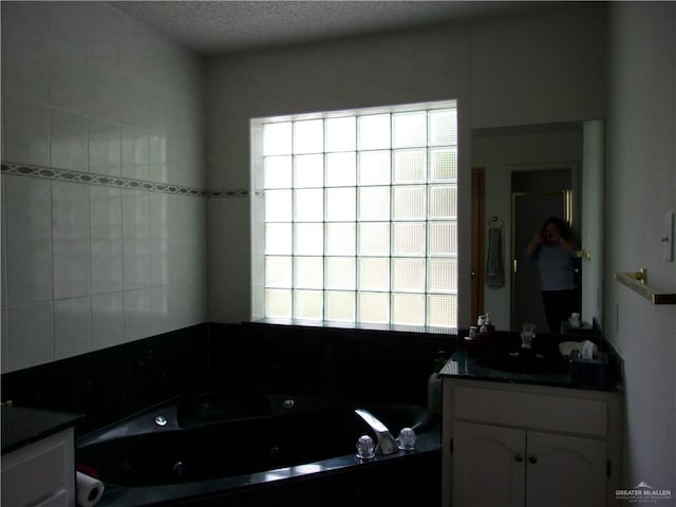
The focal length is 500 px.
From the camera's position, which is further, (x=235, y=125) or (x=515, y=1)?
(x=235, y=125)

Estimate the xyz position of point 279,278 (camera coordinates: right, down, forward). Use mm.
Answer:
(-368, 156, 3164)

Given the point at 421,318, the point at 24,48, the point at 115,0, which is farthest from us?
the point at 421,318

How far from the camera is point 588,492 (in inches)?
78.2

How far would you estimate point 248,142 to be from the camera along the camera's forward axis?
304 cm

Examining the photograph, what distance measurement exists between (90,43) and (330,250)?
5.30 feet

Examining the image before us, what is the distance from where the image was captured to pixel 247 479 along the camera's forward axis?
189 centimetres

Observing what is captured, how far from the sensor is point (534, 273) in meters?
2.54

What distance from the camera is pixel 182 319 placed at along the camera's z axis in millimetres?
2918

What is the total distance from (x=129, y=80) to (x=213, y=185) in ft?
2.61

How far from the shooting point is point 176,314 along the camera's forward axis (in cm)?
288

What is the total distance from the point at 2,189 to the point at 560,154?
7.98ft

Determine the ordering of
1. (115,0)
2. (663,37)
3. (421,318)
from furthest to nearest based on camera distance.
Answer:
(421,318) → (115,0) → (663,37)

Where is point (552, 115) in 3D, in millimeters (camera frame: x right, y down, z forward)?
(1045, -670, 2447)

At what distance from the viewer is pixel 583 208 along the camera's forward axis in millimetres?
2432

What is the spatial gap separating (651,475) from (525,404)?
66 centimetres

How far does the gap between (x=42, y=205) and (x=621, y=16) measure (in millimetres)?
2384

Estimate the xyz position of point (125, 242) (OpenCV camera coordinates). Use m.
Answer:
(-1.05, -0.05, 2.49)

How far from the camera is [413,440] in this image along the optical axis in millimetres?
2105

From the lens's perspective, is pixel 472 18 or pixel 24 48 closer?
pixel 24 48

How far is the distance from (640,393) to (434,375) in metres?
1.03

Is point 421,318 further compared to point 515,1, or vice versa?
point 421,318

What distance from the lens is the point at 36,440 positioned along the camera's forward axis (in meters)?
1.39
